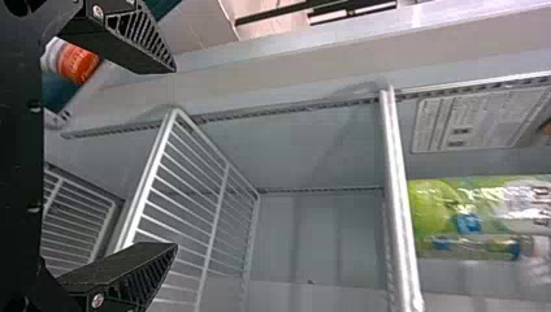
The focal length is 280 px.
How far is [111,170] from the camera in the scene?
0.644m

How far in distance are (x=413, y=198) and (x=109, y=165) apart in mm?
616

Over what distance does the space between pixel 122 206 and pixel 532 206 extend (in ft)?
2.959

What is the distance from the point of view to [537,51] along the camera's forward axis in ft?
0.900

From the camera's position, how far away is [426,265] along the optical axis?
518 mm

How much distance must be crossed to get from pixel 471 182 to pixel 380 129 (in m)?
0.166

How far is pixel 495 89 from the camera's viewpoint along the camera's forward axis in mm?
320

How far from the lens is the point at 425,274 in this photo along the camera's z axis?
511 millimetres

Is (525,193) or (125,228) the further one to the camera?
(125,228)

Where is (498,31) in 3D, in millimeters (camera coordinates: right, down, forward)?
(203, -114, 260)

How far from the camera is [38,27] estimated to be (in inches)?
3.19

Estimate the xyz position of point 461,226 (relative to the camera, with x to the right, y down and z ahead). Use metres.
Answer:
(0.161, 0.064, 0.248)

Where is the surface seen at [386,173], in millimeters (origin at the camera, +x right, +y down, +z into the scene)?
(103, 18, 274)

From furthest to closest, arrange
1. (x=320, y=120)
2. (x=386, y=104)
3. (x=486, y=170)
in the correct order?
(x=486, y=170), (x=320, y=120), (x=386, y=104)

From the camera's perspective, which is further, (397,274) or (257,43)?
(257,43)

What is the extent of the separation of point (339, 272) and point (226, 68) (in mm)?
446

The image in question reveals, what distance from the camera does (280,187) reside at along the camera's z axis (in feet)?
2.087

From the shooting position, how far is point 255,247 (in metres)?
0.636

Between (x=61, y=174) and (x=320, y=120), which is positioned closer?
(x=320, y=120)

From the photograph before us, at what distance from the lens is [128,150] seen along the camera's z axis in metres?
0.546

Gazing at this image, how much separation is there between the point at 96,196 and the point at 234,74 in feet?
2.092

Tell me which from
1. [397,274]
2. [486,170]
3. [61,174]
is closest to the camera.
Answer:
[397,274]

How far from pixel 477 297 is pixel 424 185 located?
34.2 cm
